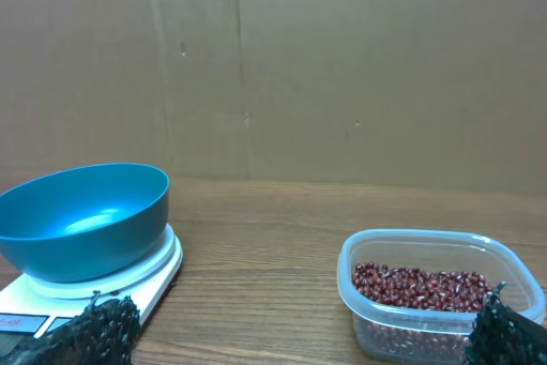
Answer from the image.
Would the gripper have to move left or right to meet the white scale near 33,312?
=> Left.
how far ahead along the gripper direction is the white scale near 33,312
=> Around 16.6cm.
